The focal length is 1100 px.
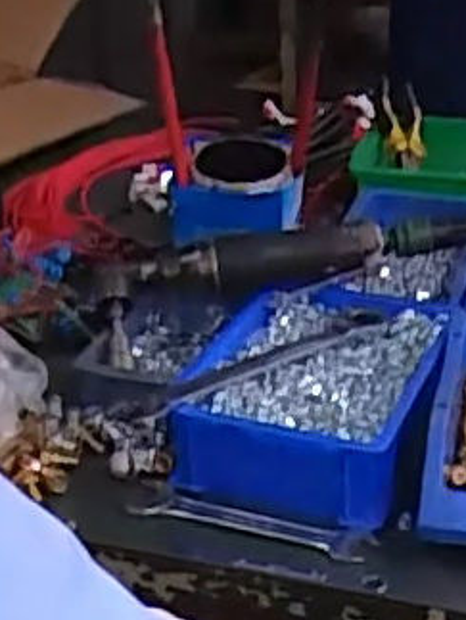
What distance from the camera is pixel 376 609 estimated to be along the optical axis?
1.919 ft

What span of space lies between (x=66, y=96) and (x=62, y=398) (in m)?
0.705

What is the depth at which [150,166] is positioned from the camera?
109.6cm

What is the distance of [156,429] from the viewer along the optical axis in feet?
2.326

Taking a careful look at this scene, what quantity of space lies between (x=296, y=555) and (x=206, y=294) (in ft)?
0.775

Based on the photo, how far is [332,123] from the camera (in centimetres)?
125.3

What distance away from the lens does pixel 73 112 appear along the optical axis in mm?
1374

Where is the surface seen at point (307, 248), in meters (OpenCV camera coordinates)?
(0.053, -0.043, 0.782)

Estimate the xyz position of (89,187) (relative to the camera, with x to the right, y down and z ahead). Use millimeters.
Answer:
(-143, -121, 1131)

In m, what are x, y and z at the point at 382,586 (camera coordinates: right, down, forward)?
(0.083, 0.153, 0.597)

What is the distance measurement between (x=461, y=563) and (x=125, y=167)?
62.6 centimetres

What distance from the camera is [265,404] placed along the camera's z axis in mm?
693

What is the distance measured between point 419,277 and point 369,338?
0.433 ft

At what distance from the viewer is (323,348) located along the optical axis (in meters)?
0.743

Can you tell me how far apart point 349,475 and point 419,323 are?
0.413 feet

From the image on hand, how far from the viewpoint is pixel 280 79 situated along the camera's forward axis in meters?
2.572

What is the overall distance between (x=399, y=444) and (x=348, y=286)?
0.415ft

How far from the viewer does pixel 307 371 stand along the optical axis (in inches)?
28.40
